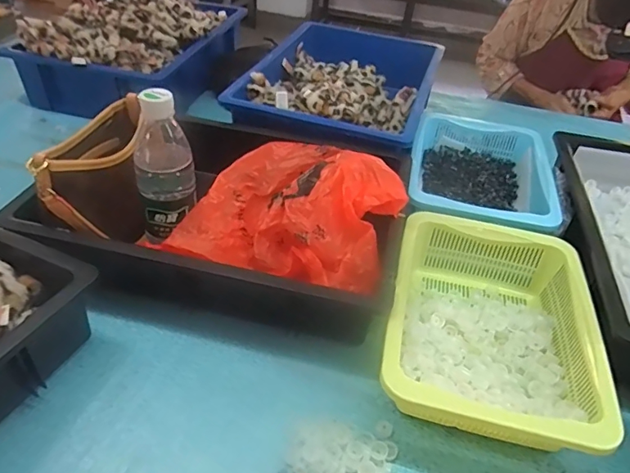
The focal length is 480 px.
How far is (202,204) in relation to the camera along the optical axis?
55.7 centimetres

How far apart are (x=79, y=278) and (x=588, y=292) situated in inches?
20.96

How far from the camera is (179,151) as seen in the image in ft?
1.725

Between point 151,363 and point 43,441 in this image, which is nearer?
point 43,441

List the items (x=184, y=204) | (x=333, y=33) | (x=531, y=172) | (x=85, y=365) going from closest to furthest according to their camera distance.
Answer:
(x=85, y=365) → (x=184, y=204) → (x=531, y=172) → (x=333, y=33)

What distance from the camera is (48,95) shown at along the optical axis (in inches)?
34.57

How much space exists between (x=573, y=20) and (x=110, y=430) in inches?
53.23

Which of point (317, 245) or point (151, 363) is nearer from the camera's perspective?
point (151, 363)

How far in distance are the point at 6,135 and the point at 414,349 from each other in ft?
2.661

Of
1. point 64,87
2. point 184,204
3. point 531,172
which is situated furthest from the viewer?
point 64,87

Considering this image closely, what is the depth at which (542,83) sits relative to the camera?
1315 millimetres

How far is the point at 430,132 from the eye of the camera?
88.3 cm

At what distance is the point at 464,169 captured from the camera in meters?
0.826

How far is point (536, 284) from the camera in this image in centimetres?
61.7

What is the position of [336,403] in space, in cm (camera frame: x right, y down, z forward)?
(2.2, 16.8, 48.4)

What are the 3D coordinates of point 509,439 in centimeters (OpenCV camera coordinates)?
(18.7, 19.6, 46.3)

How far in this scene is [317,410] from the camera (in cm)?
47.4

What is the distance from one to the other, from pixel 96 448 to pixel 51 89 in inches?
27.21

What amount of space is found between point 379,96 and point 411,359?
63.2 cm

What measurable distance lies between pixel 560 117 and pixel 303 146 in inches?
28.93

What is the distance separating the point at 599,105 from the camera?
1.245m

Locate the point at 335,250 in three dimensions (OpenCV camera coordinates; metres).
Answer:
(0.024, 0.016, 0.558)
